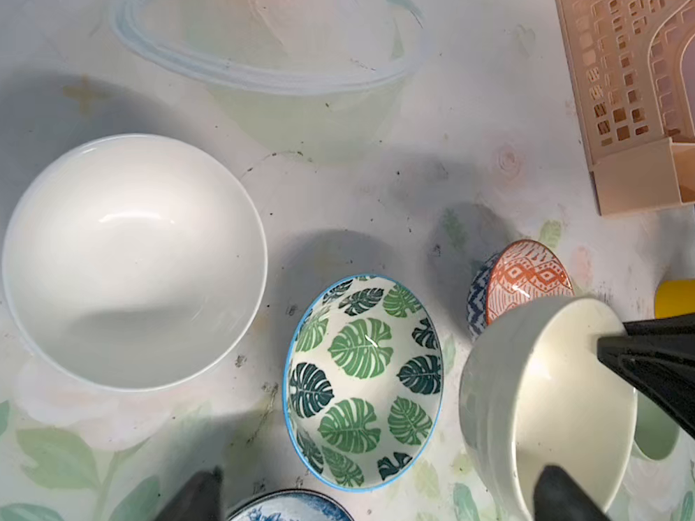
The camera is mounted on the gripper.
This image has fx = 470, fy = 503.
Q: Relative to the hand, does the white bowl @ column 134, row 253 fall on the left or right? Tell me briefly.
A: Left for the white bowl @ column 134, row 253.
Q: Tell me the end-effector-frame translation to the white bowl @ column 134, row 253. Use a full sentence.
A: Move 142 millimeters to the left, 59 millimeters down and 172 millimeters forward.
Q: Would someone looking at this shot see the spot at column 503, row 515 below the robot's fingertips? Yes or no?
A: Yes.
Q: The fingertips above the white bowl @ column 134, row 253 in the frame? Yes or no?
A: No.
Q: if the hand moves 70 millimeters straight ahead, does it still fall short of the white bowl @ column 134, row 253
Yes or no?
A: Yes.
